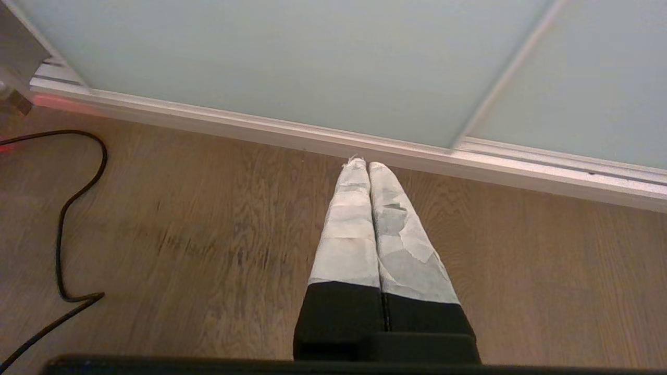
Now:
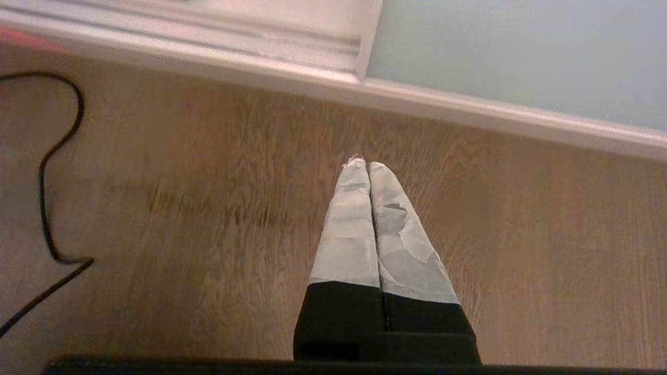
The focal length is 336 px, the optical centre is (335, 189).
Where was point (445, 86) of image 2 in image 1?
[425, 140]
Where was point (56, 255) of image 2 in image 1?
[64, 293]
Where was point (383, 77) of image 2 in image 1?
[372, 134]
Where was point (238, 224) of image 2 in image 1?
[241, 264]
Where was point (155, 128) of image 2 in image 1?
[169, 178]
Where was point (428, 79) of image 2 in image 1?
[410, 135]
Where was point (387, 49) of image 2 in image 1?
[374, 109]
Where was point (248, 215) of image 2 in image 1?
[250, 256]
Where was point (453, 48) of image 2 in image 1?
[428, 107]
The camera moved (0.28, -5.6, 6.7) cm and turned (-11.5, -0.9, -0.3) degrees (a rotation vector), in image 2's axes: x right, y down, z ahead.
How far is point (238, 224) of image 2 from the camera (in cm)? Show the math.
Same point in image 1: (241, 264)
Lens distortion: small
With the camera's turn undone = (241, 264) rotated by (11.5, 0.9, 0.3) degrees = (249, 195)
Disparity in y = 195 − 224 = -29 px
Pixels from centre = 195 − 189 = 6 px
Depth = (focal length × move down − pixels from centre × move ahead) ÷ disparity = (336 × (-5.6) − 6 × 6.7) ÷ (-29) = (-1881.6 − 40.2) ÷ (-29) = -1921.8 ÷ (-29) = 66.3 cm
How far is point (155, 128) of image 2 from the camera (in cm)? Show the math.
Same point in image 1: (169, 178)
Lens distortion: small
With the camera's turn undone = (169, 178) rotated by (11.5, 0.9, 0.3) degrees = (171, 109)
Disparity in y = 109 − 128 = -19 px
Pixels from centre = 109 − 189 = -80 px
Depth = (focal length × move down − pixels from centre × move ahead) ÷ disparity = (336 × (-5.6) − (-80) × 6.7) ÷ (-19) = (-1881.6 − (-536)) ÷ (-19) = -1345.6 ÷ (-19) = 70.8 cm
